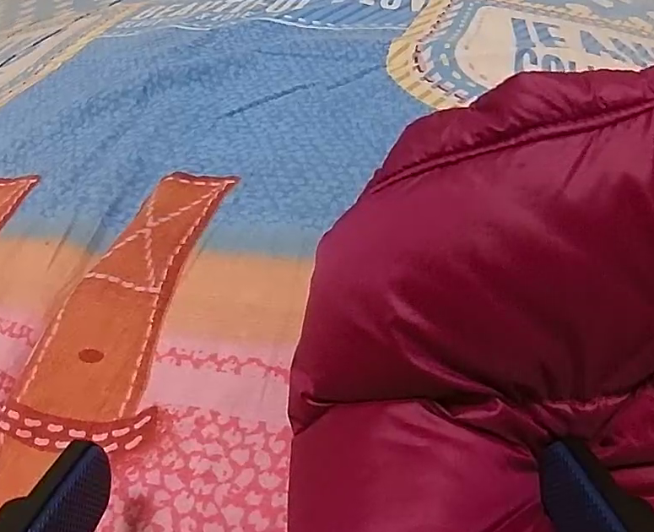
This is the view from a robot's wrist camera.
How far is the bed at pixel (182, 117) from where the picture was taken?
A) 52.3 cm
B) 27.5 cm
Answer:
B
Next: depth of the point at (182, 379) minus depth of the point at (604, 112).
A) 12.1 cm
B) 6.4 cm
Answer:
B
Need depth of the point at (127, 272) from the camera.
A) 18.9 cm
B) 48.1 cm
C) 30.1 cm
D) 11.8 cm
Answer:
A
